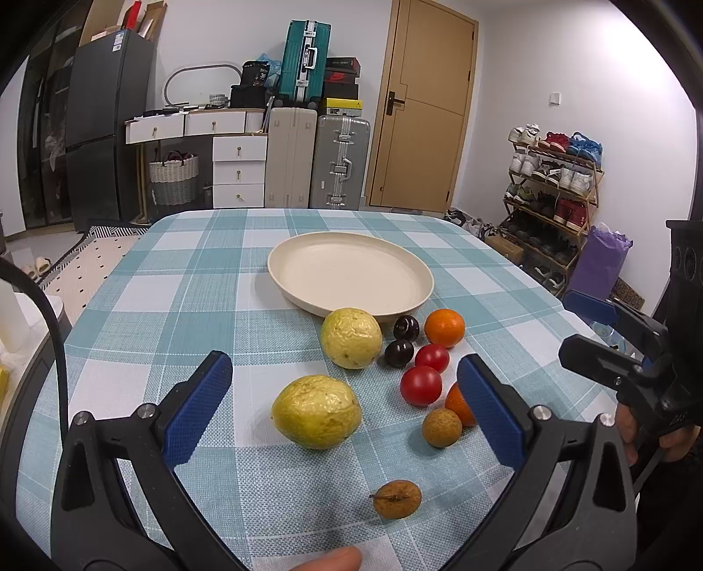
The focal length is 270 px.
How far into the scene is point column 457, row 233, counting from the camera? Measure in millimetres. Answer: Around 678 millimetres
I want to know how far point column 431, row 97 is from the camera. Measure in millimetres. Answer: Around 2378 millimetres
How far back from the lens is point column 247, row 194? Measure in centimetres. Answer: Around 204.4 centimetres
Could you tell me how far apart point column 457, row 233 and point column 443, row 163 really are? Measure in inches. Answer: Around 103.1 inches
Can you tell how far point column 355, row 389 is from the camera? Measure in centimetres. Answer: Around 22.9 centimetres
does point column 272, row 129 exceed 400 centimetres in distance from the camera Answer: No
